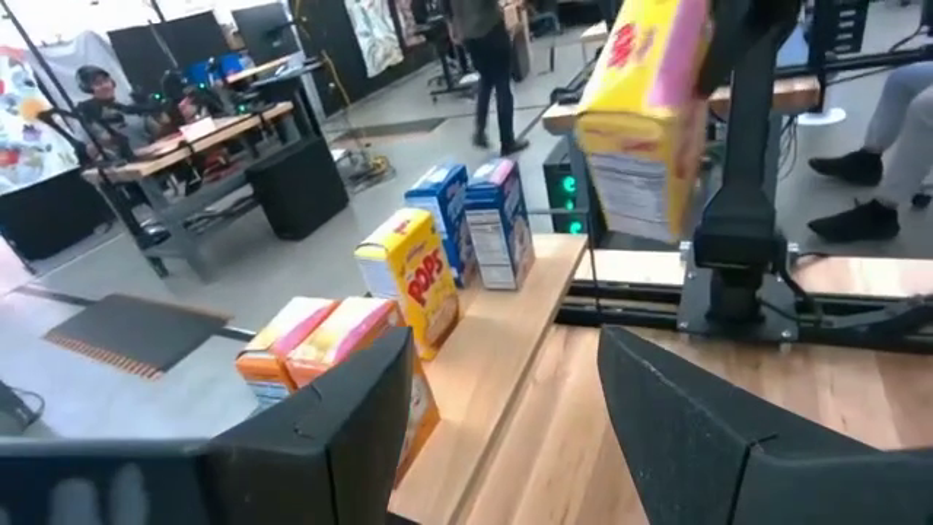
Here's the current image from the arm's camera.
Q: Align with the yellow cereal box at pixel 400,254: left or right?
A: left
Q: Is the fingertip distance to the blue cereal box at pixel 497,212 shorter than 7 in? (Y/N)
A: N
Q: how much further forward from the fingertips to the yellow cereal box at pixel 400,254
A: about 11.2 in
